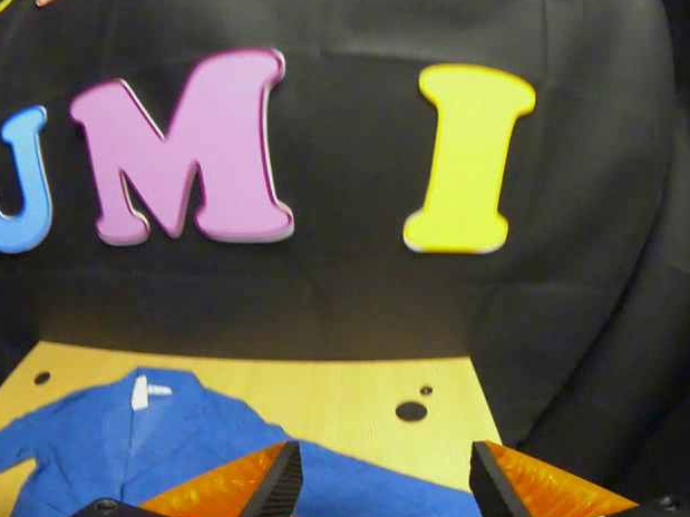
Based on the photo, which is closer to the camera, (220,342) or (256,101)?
(256,101)

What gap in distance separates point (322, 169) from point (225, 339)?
16.52 inches

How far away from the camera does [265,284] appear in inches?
22.86

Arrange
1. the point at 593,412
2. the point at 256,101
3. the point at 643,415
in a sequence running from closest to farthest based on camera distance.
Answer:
1. the point at 256,101
2. the point at 643,415
3. the point at 593,412

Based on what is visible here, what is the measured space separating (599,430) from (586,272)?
42.5 cm

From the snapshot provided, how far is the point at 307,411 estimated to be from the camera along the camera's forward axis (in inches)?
22.06

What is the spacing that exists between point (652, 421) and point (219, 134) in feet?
3.181

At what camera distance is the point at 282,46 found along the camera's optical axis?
38.0 cm

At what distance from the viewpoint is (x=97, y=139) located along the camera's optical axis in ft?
1.413

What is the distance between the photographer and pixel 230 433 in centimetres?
49.3

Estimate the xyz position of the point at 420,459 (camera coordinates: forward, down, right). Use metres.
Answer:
(0.444, 0.337, 0.108)

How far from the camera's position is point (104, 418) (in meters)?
0.500

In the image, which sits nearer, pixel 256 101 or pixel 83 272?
pixel 256 101

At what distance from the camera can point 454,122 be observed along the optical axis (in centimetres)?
42.9

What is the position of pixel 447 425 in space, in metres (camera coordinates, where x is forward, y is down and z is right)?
(0.511, 0.309, 0.166)

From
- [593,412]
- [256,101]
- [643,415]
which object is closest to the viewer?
[256,101]

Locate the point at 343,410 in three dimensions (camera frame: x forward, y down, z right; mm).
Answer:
(561, 294, -6)

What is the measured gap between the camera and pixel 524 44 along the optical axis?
36.3cm

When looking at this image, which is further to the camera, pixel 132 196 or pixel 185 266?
pixel 185 266

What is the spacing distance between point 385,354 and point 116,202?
0.588m

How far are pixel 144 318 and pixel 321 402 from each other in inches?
15.91

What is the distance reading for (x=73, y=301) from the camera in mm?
621

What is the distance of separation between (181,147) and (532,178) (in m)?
0.503
